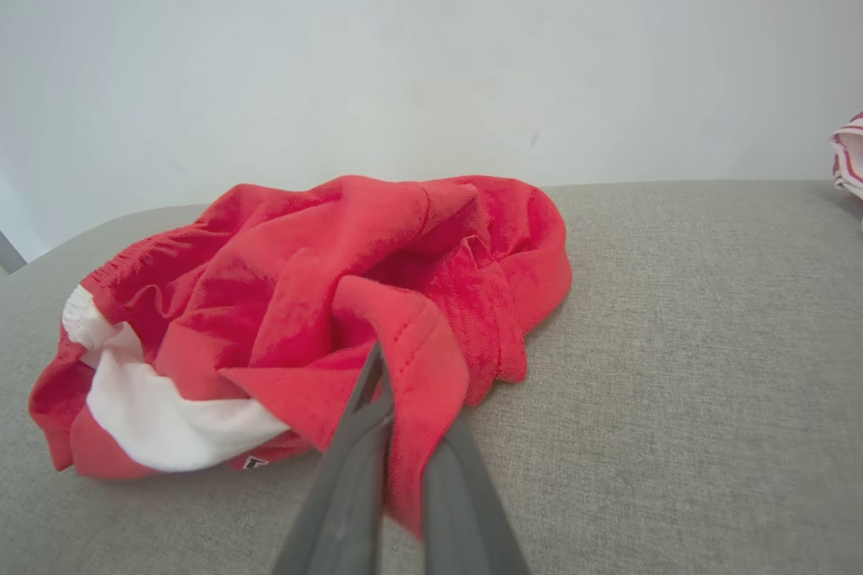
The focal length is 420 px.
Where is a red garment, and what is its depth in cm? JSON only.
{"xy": [348, 256], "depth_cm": 14.1}
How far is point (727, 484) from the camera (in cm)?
13.4
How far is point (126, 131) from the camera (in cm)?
66.8
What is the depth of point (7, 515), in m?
0.188
